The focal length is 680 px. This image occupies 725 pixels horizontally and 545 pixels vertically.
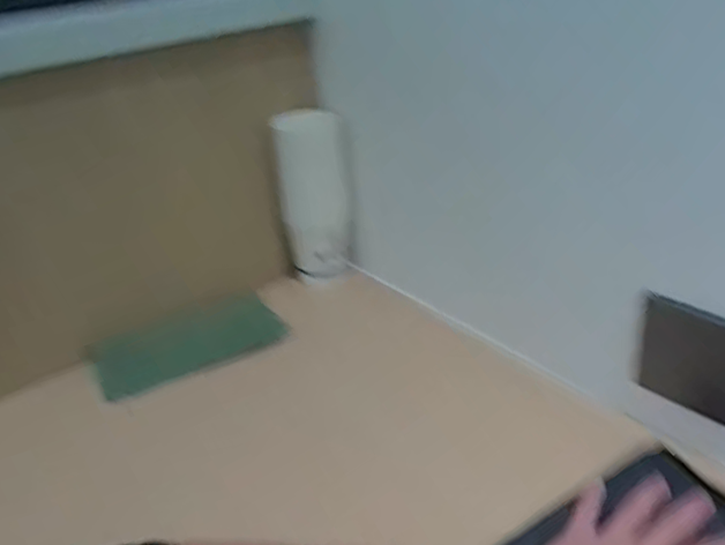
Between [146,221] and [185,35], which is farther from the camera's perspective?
[146,221]

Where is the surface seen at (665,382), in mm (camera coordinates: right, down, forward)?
(231, 84, 519)

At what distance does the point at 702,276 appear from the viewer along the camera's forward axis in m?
1.269

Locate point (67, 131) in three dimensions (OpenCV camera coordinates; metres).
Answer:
(-0.260, -0.125, 0.600)

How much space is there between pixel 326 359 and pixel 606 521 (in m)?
0.354

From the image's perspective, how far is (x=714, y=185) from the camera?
1187 millimetres

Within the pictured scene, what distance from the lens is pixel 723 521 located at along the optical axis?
18.17 inches

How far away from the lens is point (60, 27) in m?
0.554

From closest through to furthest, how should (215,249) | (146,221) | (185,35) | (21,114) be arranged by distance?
1. (21,114)
2. (185,35)
3. (146,221)
4. (215,249)

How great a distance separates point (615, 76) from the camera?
113.1cm

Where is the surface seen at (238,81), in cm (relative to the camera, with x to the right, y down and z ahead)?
(-12.8, -19.7, 70.3)

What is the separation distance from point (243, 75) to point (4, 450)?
0.422m

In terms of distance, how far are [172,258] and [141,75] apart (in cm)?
33.2

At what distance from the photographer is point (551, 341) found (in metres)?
1.222

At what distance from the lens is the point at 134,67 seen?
58.7 centimetres

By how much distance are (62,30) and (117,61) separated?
0.049 meters

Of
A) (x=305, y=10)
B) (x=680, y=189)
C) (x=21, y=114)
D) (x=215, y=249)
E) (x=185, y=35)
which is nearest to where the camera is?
(x=21, y=114)

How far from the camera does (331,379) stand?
744 millimetres

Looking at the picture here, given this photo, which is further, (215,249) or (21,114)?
(215,249)

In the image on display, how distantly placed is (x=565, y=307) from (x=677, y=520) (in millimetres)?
785

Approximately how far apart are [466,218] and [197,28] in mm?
539

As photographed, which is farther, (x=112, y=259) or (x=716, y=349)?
(x=112, y=259)

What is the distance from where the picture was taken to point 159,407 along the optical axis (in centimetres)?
64.0
